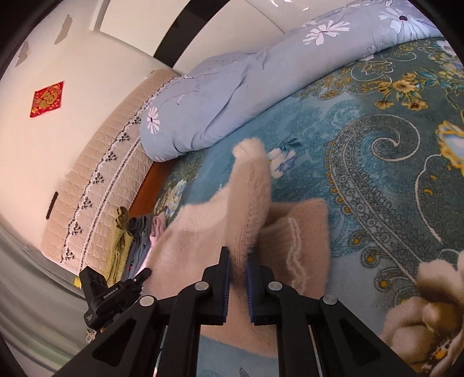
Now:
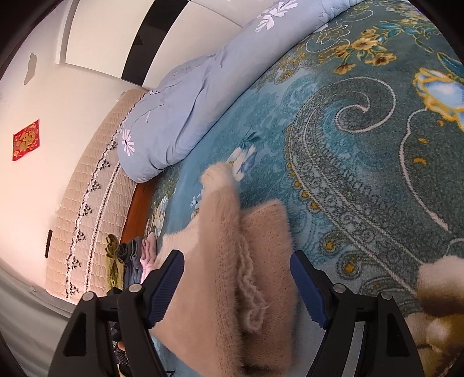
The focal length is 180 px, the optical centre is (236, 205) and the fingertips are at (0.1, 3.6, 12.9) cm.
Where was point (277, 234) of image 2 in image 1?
[321, 224]
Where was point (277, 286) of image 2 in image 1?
[317, 264]
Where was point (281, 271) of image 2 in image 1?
[321, 252]
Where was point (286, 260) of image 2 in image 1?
[325, 245]
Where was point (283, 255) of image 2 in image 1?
[323, 241]
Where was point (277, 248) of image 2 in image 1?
[319, 235]
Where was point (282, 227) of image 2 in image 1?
[325, 220]
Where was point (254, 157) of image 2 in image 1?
[294, 160]
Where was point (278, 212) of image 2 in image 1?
[323, 207]
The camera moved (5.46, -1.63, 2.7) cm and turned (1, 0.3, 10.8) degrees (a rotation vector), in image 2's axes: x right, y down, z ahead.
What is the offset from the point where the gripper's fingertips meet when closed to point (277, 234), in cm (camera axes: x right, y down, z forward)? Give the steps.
In image 1: (321, 224)
Lens distortion: too large to triangulate
Depth: about 14.7 cm
Right of the camera: about 3.5 cm
Down from the camera: about 2.4 cm
Offset = (right, down, depth) - fingertips = (3.5, 2.4, 14.7) - (0.1, 3.6, 12.9) = (3.4, -1.2, 1.8) cm
Would closing now pinch that exact spot? no
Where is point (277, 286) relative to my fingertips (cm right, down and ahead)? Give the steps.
In image 1: (317, 264)
Lens distortion: too large to triangulate
Depth: about 13.0 cm
Right of the camera: about 3.3 cm
Down from the camera: about 6.4 cm
Offset = (right, down, depth) - fingertips = (3.3, 6.4, 13.0) - (0.1, 3.6, 12.9) = (3.2, 2.8, 0.1) cm
Would closing now pinch that exact spot? no
